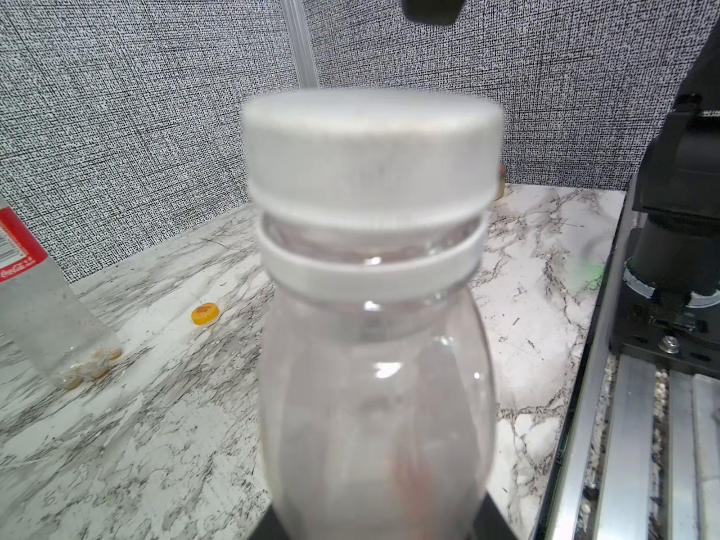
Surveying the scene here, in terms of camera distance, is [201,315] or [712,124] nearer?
[712,124]

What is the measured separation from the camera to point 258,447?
0.758 ft

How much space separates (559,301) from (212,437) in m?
0.337

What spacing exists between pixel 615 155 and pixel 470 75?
28.3 cm

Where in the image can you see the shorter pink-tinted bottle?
[376, 397]

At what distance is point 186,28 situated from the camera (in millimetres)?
610

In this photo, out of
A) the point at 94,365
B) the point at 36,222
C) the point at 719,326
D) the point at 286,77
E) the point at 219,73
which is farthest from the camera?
the point at 286,77

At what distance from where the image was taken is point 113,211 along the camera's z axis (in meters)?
0.595

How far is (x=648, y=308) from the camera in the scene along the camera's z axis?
247mm

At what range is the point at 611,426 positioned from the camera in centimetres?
19.4

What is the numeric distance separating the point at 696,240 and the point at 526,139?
0.392 metres

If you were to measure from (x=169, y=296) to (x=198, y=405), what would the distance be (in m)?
0.210

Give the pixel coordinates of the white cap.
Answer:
(371,149)

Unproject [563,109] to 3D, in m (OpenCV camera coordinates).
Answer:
(0.345, -0.255, 0.494)

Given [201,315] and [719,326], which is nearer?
[719,326]

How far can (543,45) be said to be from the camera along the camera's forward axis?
0.473 metres

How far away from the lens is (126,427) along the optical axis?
0.892ft

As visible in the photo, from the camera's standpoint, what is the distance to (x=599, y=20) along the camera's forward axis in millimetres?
421

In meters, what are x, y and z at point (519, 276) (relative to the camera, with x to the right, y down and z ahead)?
(0.183, 0.007, 0.333)
